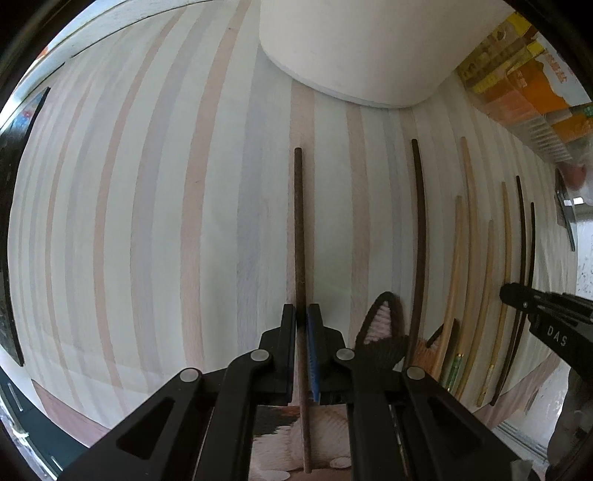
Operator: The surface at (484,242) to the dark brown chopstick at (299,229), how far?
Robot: I get 15.2 centimeters.
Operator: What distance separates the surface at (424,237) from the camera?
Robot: About 13.3 centimeters from the camera.
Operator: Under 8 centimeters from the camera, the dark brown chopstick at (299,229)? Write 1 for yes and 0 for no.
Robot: 0
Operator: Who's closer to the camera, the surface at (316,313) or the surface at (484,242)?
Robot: The surface at (316,313) is nearer the lens.
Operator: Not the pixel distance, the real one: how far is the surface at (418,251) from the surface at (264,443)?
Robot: About 17.4 centimeters apart.
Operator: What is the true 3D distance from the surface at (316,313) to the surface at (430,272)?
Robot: About 8.4 centimeters, straight-line.
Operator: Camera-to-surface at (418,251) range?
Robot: I'd say 13.3 centimeters.
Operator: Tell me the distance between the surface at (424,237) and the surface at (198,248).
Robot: About 14.0 centimeters, straight-line.
